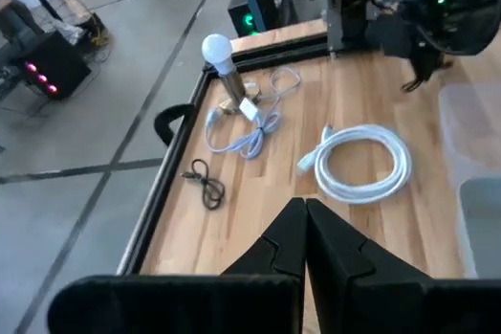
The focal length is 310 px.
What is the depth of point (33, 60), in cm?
293.4
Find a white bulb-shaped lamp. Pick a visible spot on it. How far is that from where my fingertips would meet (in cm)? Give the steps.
Where the fingertips would meet: at (308, 219), depth ≈ 11.0 cm
White bulb-shaped lamp: at (216, 47), depth ≈ 59.4 cm
Ahead = object depth − fingertip depth = 59.4 − 11.0 = 48.4 cm
Right of the fingertips ≈ -13.1 cm
Down from the fingertips ≈ -24.5 cm
Total distance = √(ahead² + right² + down²) = √(48.4² + (-13.1)² + (-24.5)²) = 55.8 cm
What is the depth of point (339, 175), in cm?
48.7
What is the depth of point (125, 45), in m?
3.738
